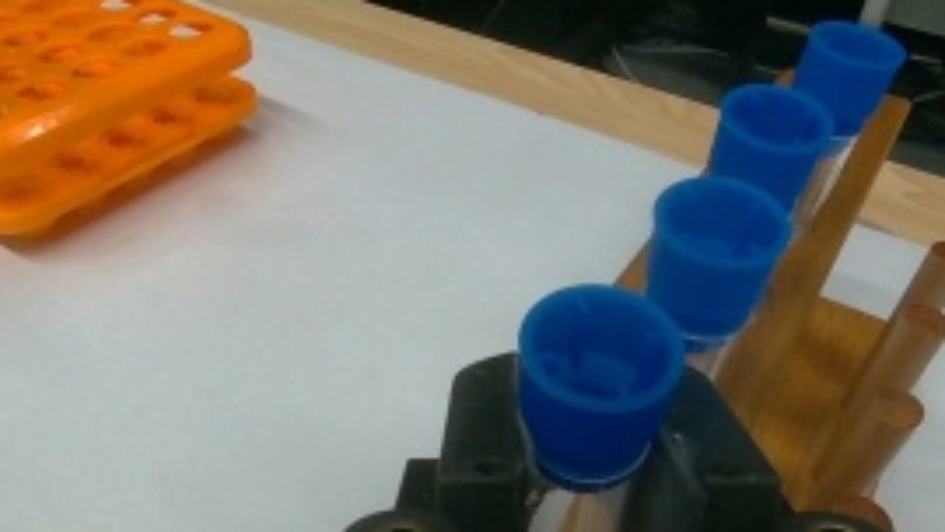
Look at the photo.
Going by the picture, should the orange rack at (110, 57) be shifted right or left to make it less off-centre?
1) left
2) right

2) right

Is it false that the orange rack at (110, 57) sits left of the photo's centre?
1) no
2) yes

1) no

